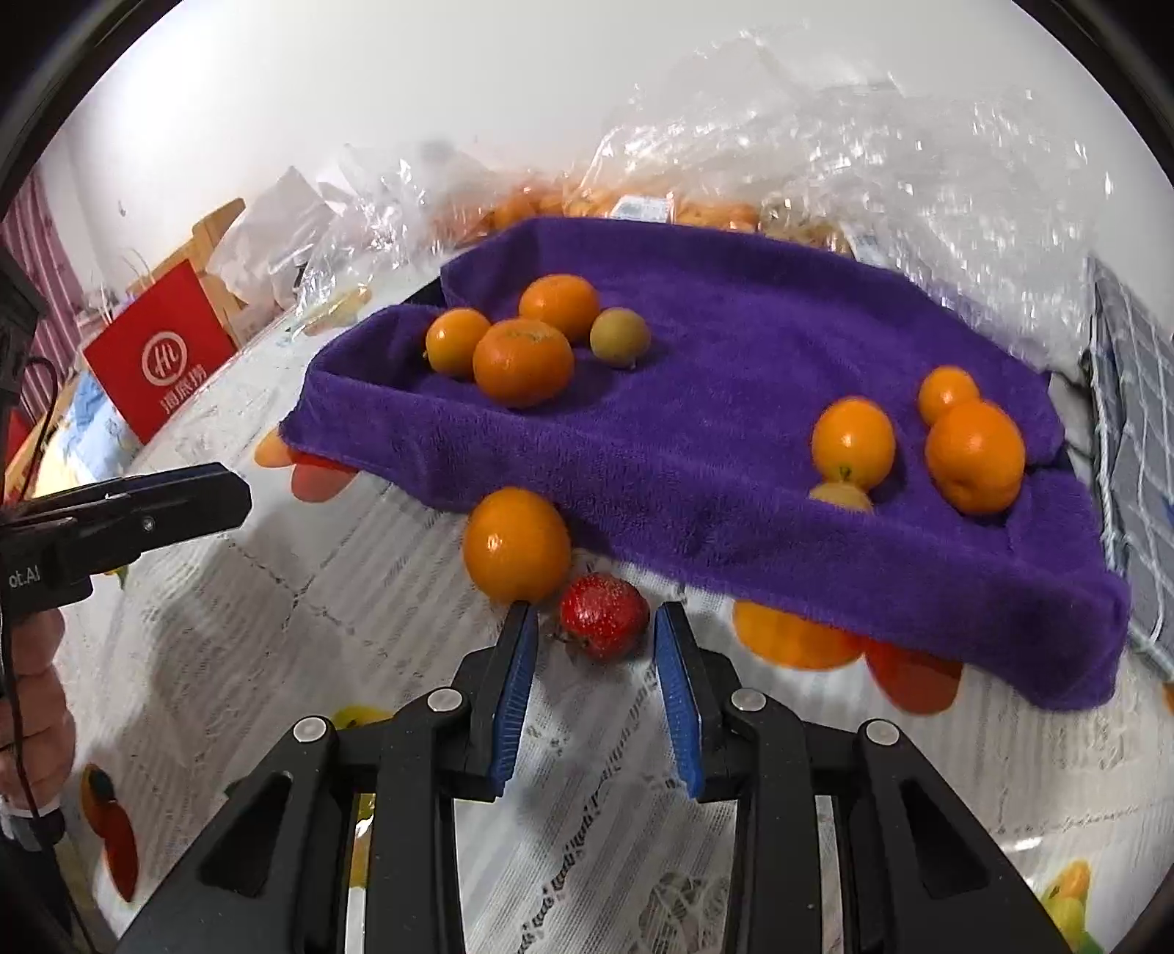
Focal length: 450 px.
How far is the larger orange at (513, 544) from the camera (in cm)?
13.0
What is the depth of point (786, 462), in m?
0.158
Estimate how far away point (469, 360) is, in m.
0.196
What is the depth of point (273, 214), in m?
0.371
